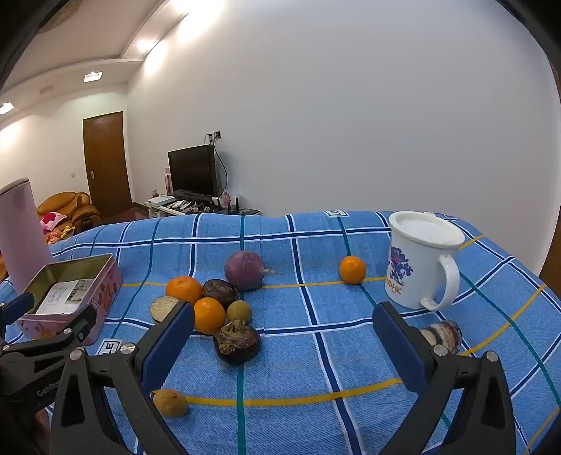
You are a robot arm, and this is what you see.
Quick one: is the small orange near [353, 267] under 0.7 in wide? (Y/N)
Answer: N
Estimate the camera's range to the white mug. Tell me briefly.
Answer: Maybe 7.1 in.
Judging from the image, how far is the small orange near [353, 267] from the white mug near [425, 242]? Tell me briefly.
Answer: Estimated: 4.2 in.
